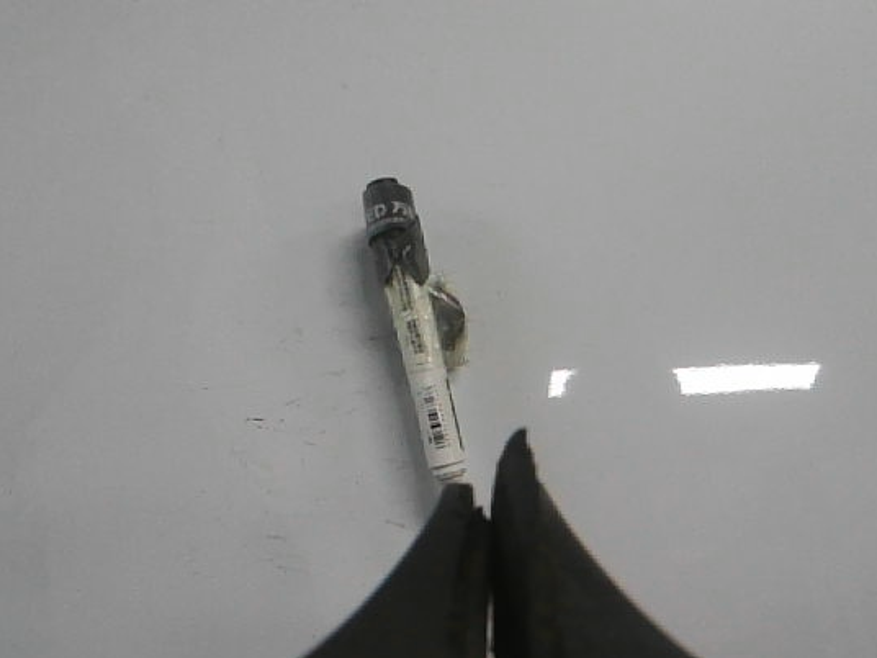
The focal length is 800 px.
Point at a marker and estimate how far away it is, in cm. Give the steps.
Pixel: (391, 221)
Endpoints: (396, 334), (437, 325)
Span in the image = √((437 − 396)² + (334 − 325)²) = 42 px
Physical span ≈ 1.6 cm
Distance = focal length × physical span / span in the image = 800 × 1.6 / 42 = 30.5 cm
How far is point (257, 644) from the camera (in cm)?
31.7
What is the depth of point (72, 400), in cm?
32.5
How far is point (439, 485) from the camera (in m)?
0.33
